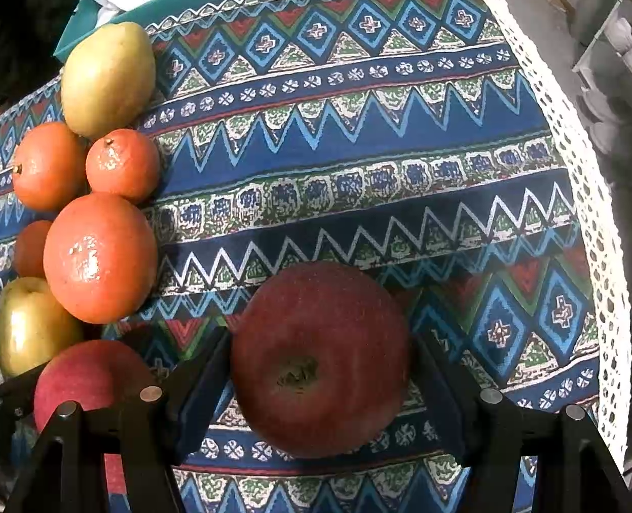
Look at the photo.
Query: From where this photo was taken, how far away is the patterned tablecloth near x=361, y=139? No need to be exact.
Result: ~16 centimeters
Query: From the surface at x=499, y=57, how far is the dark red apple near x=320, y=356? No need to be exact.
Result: ~20 centimeters
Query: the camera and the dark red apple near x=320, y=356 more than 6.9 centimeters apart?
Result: Yes
